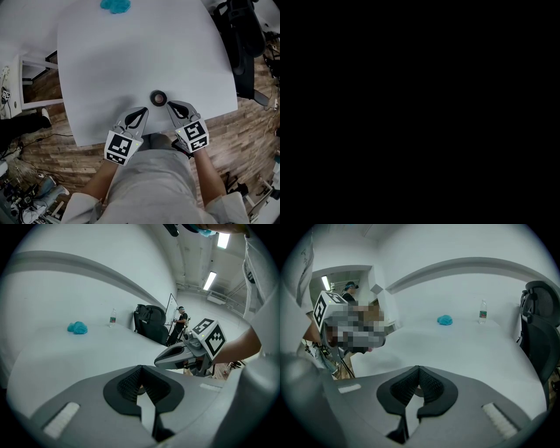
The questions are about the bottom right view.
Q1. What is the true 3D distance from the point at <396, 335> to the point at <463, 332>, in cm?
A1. Roughly 52.1 centimeters.

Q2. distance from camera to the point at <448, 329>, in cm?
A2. 50.4 centimeters, roughly.

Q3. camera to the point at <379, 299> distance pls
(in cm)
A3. 135.4 centimeters.

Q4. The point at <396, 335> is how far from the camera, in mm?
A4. That's 547 millimeters.

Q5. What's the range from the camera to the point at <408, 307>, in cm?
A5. I'd estimate 125.1 centimeters.

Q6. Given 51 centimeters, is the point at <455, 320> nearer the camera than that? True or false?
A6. False

